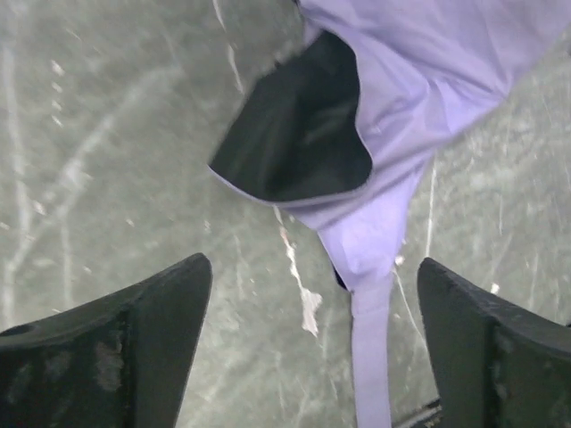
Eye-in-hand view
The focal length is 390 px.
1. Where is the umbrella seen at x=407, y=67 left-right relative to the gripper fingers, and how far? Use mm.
Something like 49 millimeters right.
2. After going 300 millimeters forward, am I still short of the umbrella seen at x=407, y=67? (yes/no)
No
